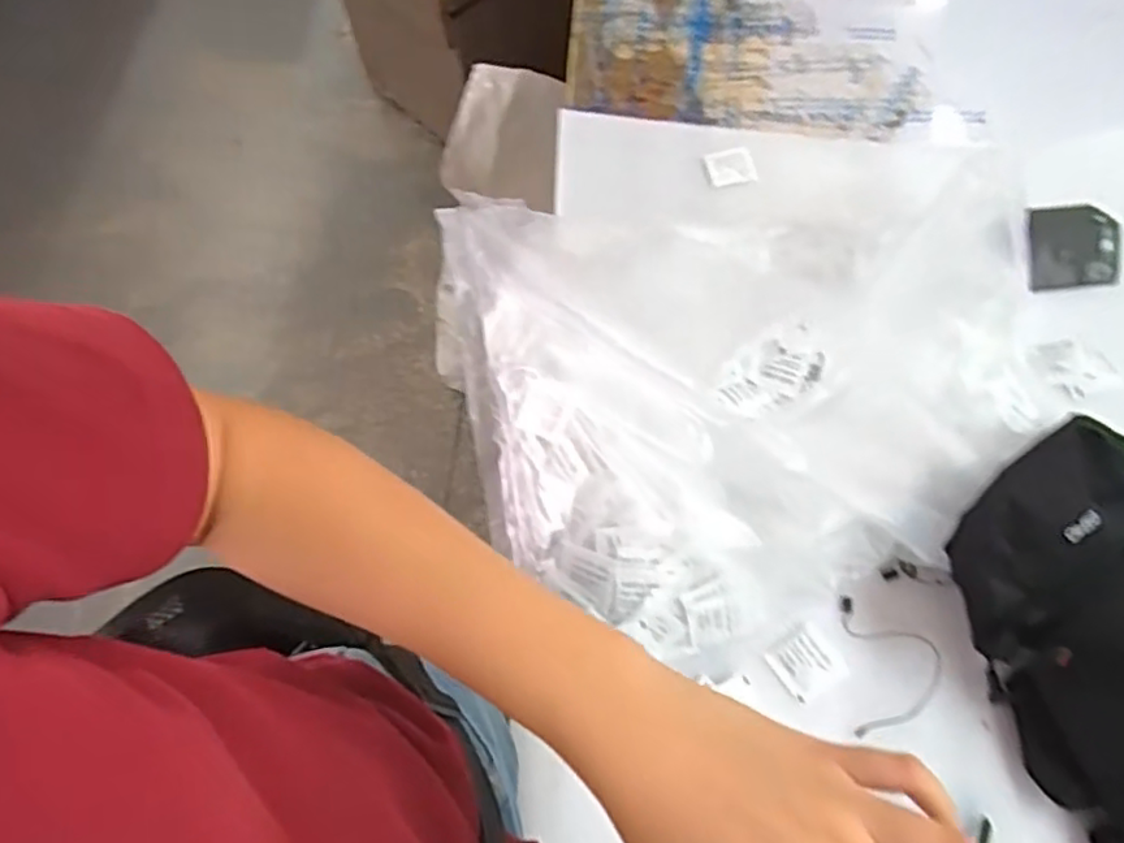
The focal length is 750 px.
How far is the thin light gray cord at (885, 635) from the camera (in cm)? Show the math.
Edge pixels: (854, 604), (854, 735)
Actual size ~ 9.0 cm
Size in pixels = 735 - 604 = 131 px
Distance from the camera = focal length * actual size / size in pixels = 750 * 9.0 / 131 = 51.5 cm
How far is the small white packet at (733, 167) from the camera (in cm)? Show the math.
Edge pixels: (706, 173), (754, 162)
Actual size ~ 4.5 cm
Size in pixels = sqrt((754 - 706)**2 + (173 - 162)**2) = 49 px
Distance from the camera = focal length * actual size / size in pixels = 750 * 4.5 / 49 = 68.9 cm
